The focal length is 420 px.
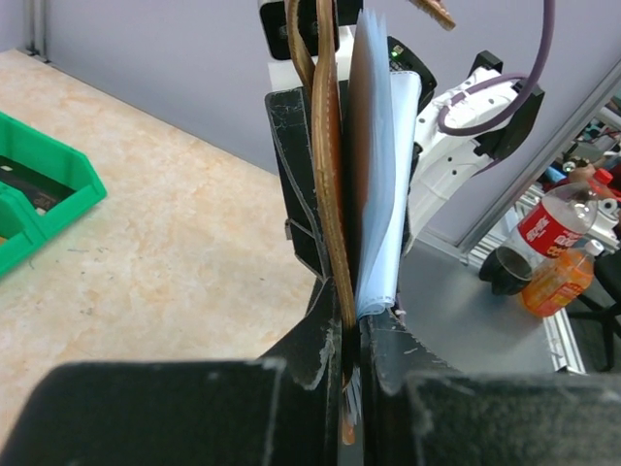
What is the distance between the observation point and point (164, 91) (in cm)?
92.5

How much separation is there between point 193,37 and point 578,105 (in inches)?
29.53

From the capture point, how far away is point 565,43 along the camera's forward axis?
68.5 centimetres

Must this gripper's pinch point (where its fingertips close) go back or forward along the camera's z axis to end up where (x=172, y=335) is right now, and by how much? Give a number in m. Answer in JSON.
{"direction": "forward", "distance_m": 0.420}

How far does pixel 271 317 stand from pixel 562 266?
0.614m

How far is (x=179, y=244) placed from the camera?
26.71 inches

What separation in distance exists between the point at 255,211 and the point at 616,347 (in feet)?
8.541

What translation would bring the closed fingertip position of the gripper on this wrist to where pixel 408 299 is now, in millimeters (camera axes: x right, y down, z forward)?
(173, 107, 636)

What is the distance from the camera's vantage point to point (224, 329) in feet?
1.977

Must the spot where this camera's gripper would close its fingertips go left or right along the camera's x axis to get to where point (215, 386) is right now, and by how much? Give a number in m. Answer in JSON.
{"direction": "left", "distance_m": 0.023}

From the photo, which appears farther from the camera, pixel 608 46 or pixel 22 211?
pixel 608 46

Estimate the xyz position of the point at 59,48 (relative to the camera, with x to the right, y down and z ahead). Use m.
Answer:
(-0.521, -0.387, 0.925)

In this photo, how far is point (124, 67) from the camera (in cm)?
91.5

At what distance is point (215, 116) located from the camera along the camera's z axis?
930mm

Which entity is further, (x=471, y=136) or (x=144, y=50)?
(x=144, y=50)

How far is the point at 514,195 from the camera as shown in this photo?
0.854 meters

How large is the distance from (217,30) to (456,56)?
0.453 m

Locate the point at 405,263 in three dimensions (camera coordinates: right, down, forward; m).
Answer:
(0.196, 0.063, 0.849)

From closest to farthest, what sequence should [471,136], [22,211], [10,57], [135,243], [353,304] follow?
1. [353,304]
2. [471,136]
3. [22,211]
4. [135,243]
5. [10,57]

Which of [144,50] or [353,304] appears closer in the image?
[353,304]

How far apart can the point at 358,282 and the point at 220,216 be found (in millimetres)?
669

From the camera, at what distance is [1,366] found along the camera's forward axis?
18.72 inches

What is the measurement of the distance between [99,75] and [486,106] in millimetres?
836

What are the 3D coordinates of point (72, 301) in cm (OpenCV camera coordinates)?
(-29.6, 8.6, 55.3)

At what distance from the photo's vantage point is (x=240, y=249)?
0.718 metres

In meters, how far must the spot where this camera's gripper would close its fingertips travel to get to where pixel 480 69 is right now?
0.438

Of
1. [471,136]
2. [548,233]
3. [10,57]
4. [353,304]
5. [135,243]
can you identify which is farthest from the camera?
[10,57]
